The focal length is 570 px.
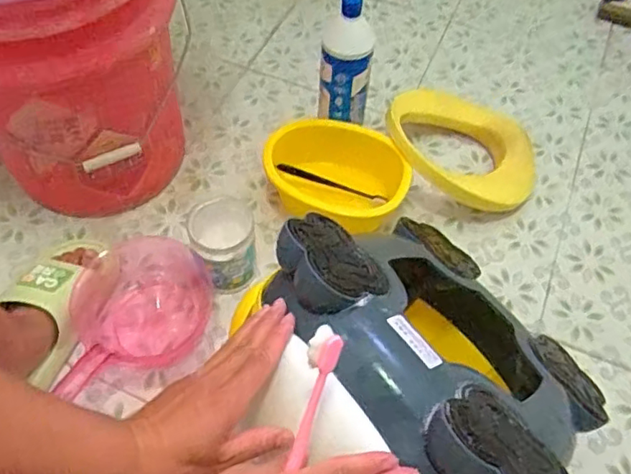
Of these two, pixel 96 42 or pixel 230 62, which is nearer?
pixel 96 42

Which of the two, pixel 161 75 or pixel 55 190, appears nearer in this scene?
pixel 161 75

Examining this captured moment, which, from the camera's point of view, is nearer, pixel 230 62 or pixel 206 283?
pixel 206 283

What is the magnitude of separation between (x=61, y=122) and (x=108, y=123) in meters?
0.054

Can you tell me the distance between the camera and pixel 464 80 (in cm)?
105.3

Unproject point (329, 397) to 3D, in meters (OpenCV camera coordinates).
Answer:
(0.010, 0.118, 0.421)

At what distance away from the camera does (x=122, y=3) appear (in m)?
0.586

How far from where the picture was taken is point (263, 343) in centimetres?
43.3

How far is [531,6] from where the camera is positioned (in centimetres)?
117.8

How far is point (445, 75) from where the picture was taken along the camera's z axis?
1.054 metres

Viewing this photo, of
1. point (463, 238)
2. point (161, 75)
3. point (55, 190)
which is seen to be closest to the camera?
point (161, 75)

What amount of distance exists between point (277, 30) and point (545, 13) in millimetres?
550

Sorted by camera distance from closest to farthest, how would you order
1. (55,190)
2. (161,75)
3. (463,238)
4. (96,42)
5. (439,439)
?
(439,439) < (96,42) < (161,75) < (55,190) < (463,238)

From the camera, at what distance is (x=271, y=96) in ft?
3.297

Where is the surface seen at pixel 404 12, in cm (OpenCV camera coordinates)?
(17.7, -44.6, 114.0)

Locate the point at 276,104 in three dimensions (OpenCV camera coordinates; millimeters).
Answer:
(-67, -230, 995)

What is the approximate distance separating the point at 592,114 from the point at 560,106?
0.058 metres

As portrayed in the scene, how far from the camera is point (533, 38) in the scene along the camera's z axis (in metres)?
1.129

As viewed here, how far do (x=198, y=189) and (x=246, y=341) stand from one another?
503 mm

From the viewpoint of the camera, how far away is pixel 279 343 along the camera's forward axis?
434 mm

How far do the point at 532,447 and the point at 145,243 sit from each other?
585mm

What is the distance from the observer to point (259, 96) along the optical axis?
100.4 cm

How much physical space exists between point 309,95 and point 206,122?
0.615ft
